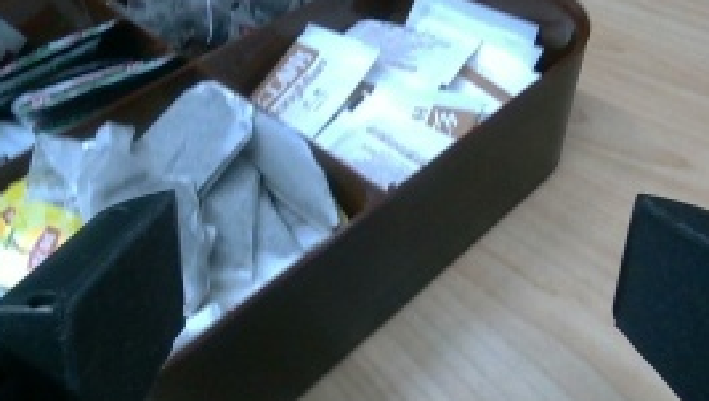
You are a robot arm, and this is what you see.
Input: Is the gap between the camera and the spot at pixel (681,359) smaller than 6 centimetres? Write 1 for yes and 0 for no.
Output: 0
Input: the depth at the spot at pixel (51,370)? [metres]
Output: Estimated at 0.060 metres.
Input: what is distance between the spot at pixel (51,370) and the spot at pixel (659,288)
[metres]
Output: About 0.079 metres apart.
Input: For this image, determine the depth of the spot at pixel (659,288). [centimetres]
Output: The depth is 8.2 centimetres.
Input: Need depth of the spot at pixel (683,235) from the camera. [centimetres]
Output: It's about 7.7 centimetres away.
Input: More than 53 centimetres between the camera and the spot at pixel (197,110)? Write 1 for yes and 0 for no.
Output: 0
